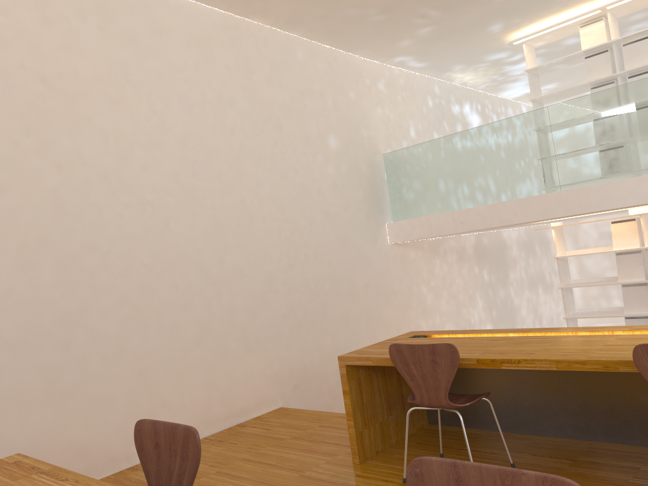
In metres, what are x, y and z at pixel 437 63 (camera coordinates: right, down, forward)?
(1.36, -2.15, 6.72)

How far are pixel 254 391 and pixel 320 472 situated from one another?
150cm

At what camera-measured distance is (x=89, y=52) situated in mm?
3822

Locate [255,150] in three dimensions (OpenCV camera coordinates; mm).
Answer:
(-590, -792, 4826)

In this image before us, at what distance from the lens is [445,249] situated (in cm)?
694

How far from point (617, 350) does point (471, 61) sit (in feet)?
17.2

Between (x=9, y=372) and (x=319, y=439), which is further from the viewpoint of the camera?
(x=319, y=439)

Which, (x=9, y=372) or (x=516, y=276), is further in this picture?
(x=516, y=276)

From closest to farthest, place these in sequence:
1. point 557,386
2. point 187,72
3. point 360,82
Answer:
point 557,386 < point 187,72 < point 360,82

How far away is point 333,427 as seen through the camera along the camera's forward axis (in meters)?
3.88

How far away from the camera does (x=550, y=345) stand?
2648 mm

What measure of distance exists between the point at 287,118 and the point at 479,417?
310 centimetres

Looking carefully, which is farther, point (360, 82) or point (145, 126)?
point (360, 82)

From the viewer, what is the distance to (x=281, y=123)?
201 inches

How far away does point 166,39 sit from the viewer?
169 inches

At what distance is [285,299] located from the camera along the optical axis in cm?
486

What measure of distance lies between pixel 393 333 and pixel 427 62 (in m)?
3.20

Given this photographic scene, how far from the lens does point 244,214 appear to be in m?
4.64

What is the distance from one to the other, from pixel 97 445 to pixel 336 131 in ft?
11.7

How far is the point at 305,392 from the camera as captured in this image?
16.1 feet

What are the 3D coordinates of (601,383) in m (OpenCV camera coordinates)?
(1.45, 0.73, 2.93)

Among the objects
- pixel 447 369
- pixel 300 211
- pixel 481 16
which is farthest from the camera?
pixel 481 16

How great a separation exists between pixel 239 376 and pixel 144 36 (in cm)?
267
